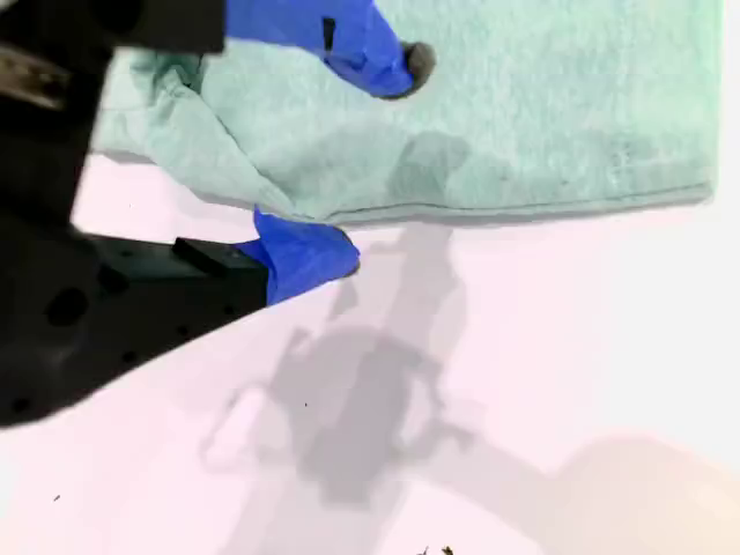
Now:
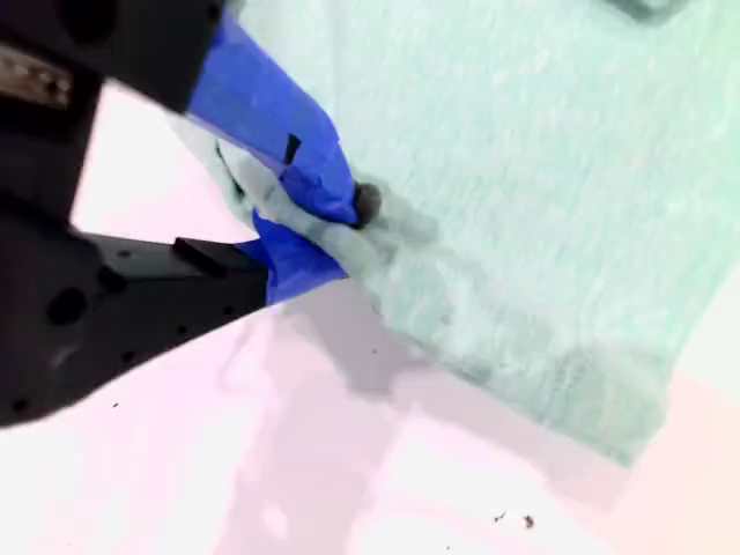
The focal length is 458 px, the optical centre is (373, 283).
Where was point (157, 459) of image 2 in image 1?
[107, 528]
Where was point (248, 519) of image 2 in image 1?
out of view
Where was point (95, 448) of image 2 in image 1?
[41, 530]
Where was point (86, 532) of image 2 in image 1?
out of view
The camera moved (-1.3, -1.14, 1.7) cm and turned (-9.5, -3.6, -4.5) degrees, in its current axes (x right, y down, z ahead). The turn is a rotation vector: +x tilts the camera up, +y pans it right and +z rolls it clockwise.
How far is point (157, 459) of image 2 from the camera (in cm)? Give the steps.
Match in image 1: (107, 528)
Lens distortion: small
Corrected for the turn = (107, 528) rotated by (9.5, 3.6, 4.5) degrees = (146, 414)
Parallax in y = 414 - 459 = -45 px
Pixels from centre = 414 - 283 = 131 px
Depth = (focal length * move down - pixels from centre * move ahead) / parallax = (458 * (-1.14) - 131 * 1.7) / (-45) = (-522.12 - 222.7) / (-45) = -744.82 / (-45) = 16.6 cm
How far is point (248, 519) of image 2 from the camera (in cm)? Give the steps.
Match in image 1: out of view, so can't triangulate
Estimated depth ≈ 13.8 cm
